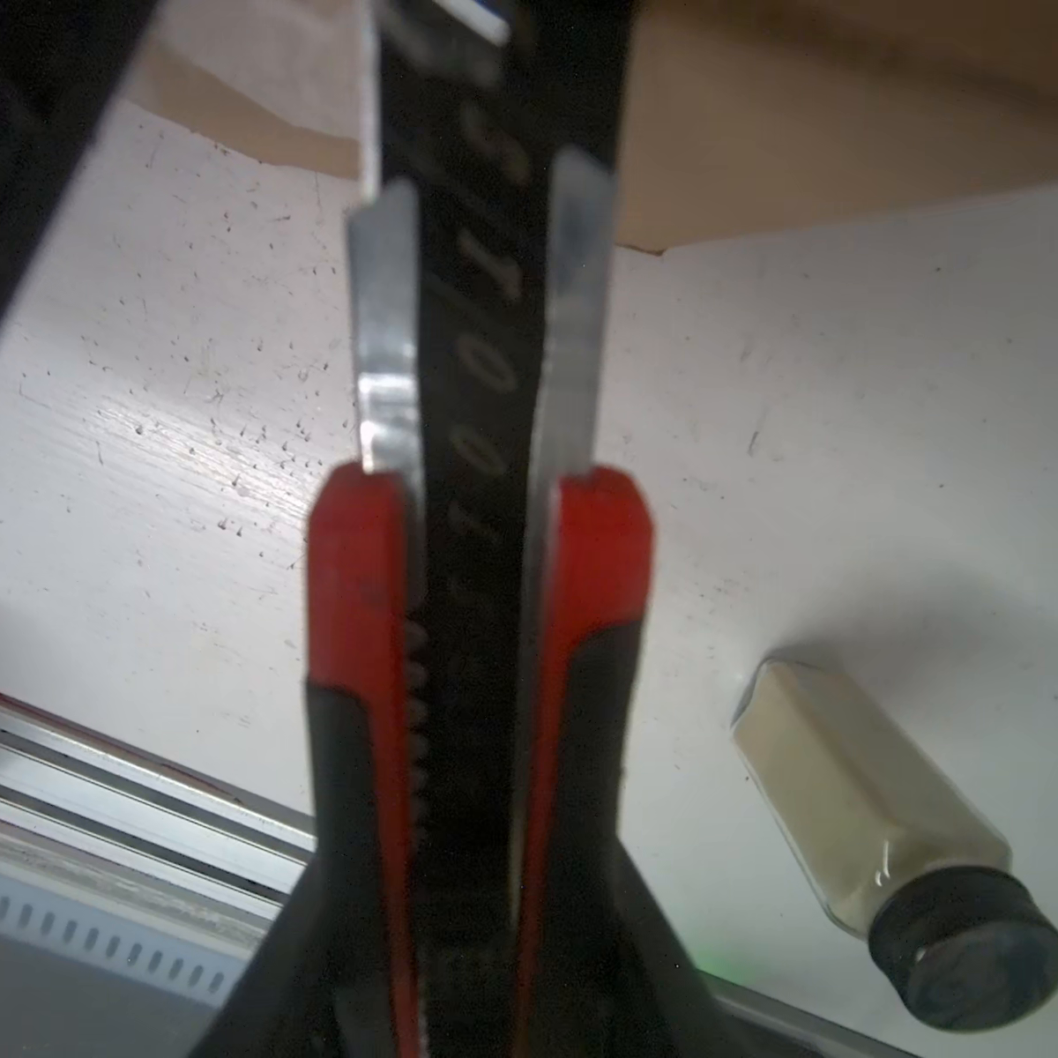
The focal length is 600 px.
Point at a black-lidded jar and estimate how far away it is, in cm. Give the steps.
Position in the image: (890, 825)
Edges: (820, 903), (957, 787)
Apparent size = √((957 − 820)² + (903 − 787)²) = 180 px
Actual size ≈ 5.4 cm
Distance = focal length × actual size ÷ apparent size = 600 × 5.4 ÷ 180 = 18.0 cm
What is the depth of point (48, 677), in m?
0.251
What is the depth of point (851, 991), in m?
0.315
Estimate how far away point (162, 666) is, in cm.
24.9
